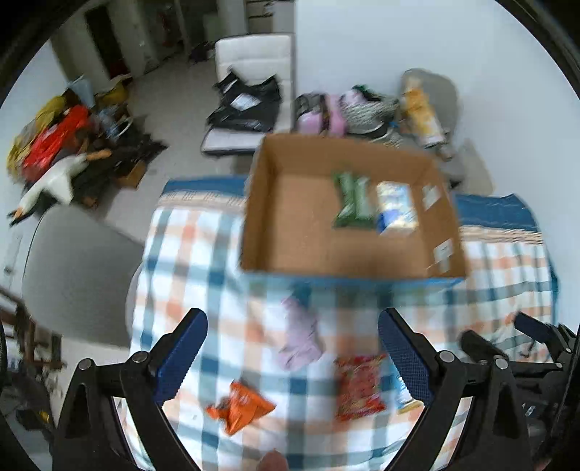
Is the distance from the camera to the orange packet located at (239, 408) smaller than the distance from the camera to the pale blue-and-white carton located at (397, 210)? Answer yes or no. Yes
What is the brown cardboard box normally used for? Holding or carrying things
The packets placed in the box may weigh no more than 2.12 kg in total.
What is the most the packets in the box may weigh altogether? 2.12 kg
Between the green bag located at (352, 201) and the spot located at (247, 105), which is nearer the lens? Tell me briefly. The green bag.
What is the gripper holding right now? Nothing
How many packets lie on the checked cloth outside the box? Four
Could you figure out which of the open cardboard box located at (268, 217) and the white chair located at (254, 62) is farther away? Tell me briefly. the white chair
